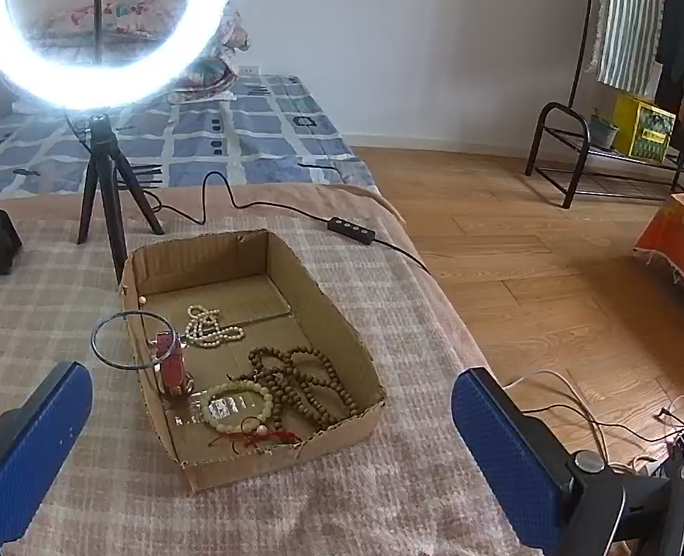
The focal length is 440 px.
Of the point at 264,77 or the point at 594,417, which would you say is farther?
the point at 264,77

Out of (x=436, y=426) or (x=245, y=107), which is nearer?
(x=436, y=426)

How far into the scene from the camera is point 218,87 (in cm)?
114.0

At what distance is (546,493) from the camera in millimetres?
69

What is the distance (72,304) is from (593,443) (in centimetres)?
94.6

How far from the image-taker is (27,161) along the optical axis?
0.715m

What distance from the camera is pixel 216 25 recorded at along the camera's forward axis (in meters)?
0.365

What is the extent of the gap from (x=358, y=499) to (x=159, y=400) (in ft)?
0.600

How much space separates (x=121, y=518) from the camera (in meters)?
0.256

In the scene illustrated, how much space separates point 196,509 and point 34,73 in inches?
16.84

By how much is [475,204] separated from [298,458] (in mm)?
1420

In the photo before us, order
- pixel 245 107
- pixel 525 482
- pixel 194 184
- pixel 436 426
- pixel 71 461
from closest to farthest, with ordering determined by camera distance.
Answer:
pixel 525 482 → pixel 71 461 → pixel 436 426 → pixel 194 184 → pixel 245 107

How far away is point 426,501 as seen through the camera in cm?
31.5

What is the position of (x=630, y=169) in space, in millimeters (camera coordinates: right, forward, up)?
(1766, 2138, 582)

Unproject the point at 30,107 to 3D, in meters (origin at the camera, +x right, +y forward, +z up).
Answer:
(-0.899, 0.958, 0.493)

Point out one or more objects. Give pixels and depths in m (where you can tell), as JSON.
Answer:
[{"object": "thin dark metal hoop", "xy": [126, 340]}, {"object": "small pale bead strand", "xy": [211, 325]}, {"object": "shallow brown cardboard tray", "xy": [334, 313], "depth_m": 0.393}, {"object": "red tassel charm", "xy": [170, 368], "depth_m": 0.322}, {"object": "cream bead bracelet", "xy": [242, 400]}]

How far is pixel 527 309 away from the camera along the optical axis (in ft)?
3.579

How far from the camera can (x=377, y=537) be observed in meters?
0.284
